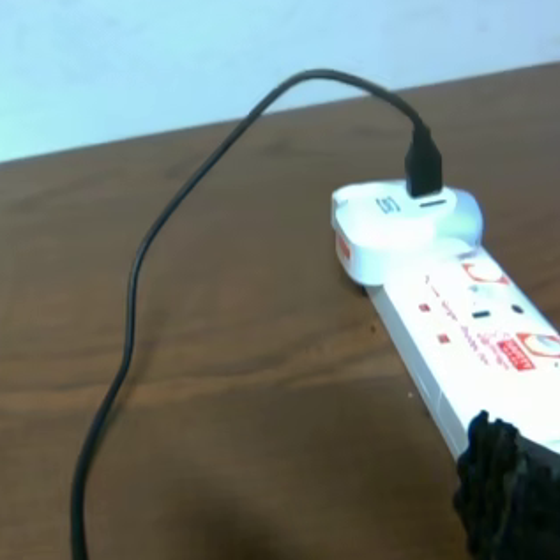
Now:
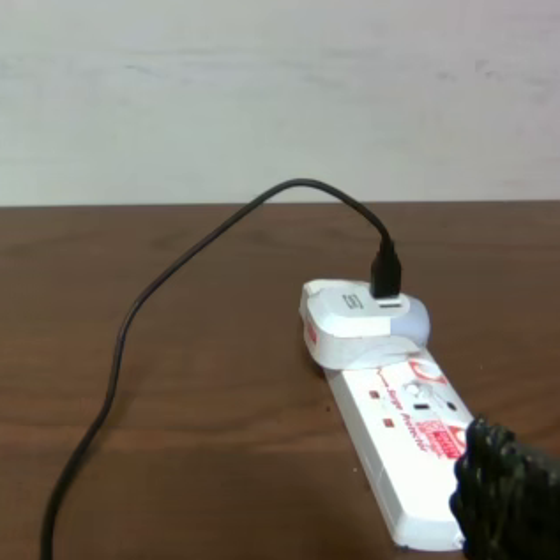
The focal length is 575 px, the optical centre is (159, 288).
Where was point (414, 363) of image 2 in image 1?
[467, 264]
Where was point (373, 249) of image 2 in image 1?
[406, 142]
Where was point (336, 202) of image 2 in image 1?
[362, 94]
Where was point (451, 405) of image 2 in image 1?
[516, 308]
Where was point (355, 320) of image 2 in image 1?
[393, 226]
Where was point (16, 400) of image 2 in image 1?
[34, 365]
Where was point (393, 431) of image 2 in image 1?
[449, 348]
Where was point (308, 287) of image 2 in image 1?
[337, 195]
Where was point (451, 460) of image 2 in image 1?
[520, 374]
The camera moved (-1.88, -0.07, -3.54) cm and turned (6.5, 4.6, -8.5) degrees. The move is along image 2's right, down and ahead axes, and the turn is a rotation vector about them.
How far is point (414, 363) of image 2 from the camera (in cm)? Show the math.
In image 1: (467, 264)
Lens distortion: small
Without the rotation = (467, 264) rotated by (-6.5, -4.6, 8.5) degrees = (407, 370)
Disparity in x = 407 - 414 = -7 px, too small to triangulate
Depth by eye ≈ 34.1 cm
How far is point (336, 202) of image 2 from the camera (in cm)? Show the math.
In image 1: (362, 94)
Lens distortion: small
Without the rotation = (362, 94) rotated by (-6.5, -4.6, 8.5) degrees = (327, 195)
Disparity in x = 327 - 336 = -9 px, too small to triangulate
Depth by eye ≈ 62.5 cm
